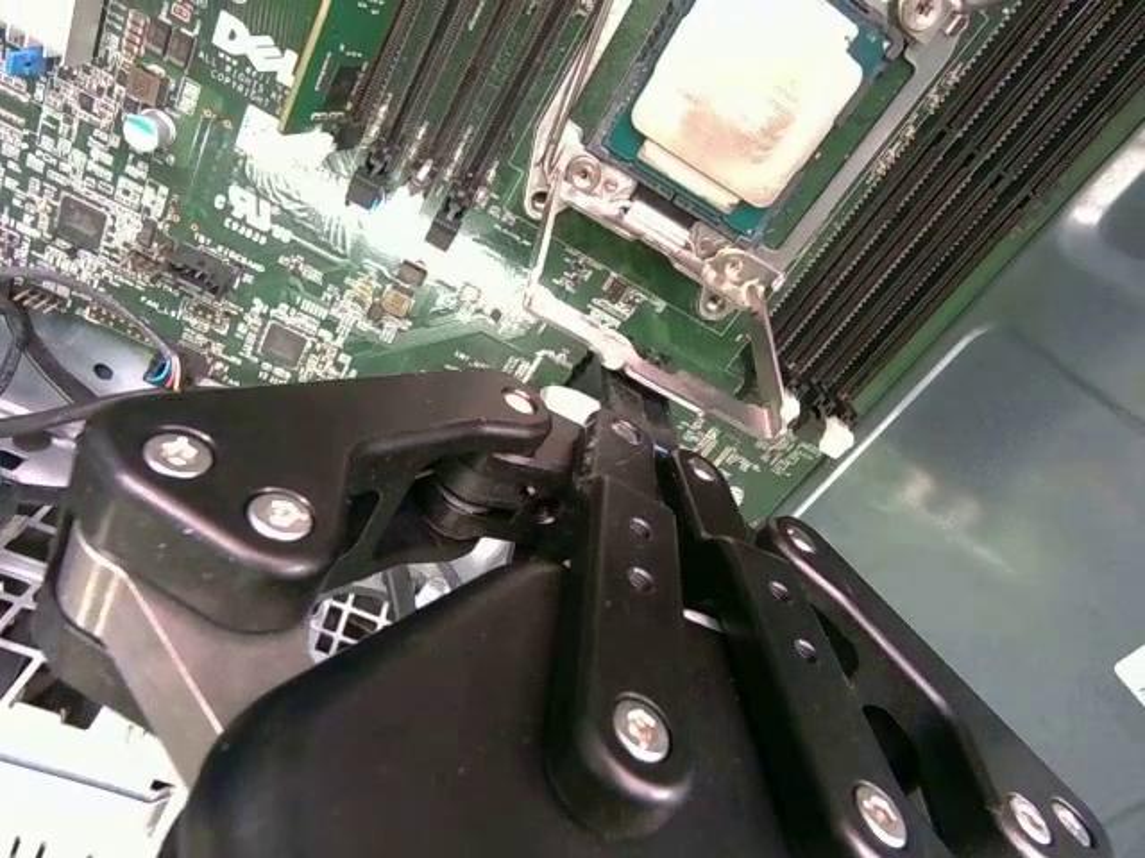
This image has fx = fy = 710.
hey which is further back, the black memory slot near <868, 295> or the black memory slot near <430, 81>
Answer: The black memory slot near <868, 295>
